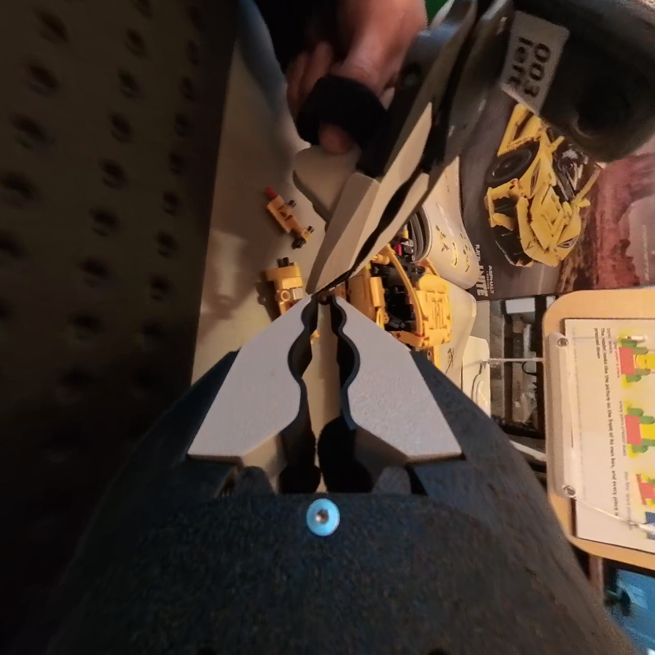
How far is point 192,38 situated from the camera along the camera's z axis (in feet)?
0.47

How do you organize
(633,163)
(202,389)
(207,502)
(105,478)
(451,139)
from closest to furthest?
(207,502)
(202,389)
(105,478)
(451,139)
(633,163)

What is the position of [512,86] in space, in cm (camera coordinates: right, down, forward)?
(10.3, -13.5, 15.3)

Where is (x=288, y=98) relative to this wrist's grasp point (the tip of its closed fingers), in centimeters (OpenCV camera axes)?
(-2.4, -12.9, 2.1)

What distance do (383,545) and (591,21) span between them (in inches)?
7.92

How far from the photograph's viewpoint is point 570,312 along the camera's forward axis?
39.0cm

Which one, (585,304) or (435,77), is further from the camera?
(585,304)

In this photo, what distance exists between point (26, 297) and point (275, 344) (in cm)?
8.6

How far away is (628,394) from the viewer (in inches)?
13.94

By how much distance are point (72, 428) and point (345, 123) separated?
17.0 centimetres

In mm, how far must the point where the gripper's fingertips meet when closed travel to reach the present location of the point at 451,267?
294

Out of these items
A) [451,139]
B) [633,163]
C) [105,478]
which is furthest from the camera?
[633,163]

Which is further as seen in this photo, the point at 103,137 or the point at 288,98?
the point at 288,98

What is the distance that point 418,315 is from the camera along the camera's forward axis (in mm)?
219

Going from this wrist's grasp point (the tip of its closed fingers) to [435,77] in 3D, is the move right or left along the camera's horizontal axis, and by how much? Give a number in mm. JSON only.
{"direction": "right", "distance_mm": 46}

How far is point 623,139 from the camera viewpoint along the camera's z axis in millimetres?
124

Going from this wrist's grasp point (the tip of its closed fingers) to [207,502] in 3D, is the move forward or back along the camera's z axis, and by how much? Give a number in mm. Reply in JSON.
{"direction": "back", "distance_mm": 100}

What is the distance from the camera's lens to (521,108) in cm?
43.8

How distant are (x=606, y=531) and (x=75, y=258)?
57.7cm

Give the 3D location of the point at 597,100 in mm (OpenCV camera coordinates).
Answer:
(122, -102, 124)

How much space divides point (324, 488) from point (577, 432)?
36.6 cm

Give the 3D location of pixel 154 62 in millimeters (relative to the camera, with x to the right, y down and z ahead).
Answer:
(-81, -123, 128)

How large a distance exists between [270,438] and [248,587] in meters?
0.03

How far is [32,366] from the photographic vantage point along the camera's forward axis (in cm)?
9.5

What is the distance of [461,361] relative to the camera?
46.5cm

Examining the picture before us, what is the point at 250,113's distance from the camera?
0.19 meters
